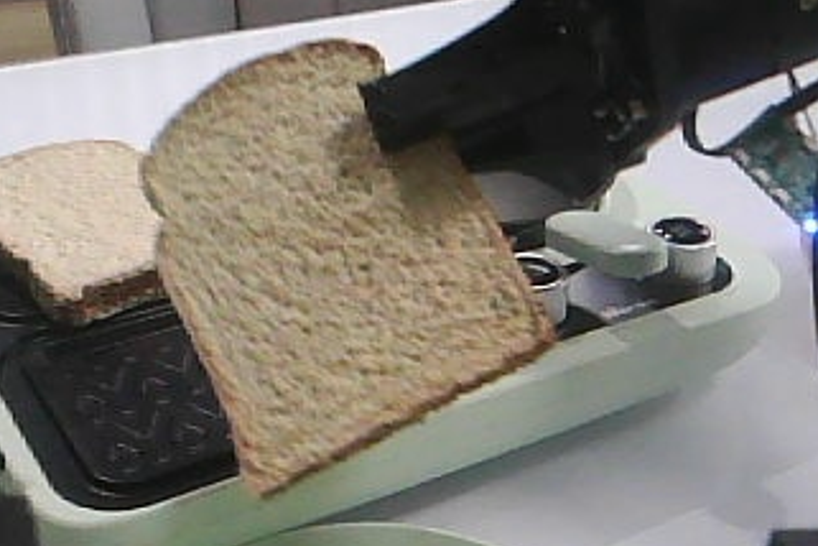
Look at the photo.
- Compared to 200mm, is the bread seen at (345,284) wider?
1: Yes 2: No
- 2
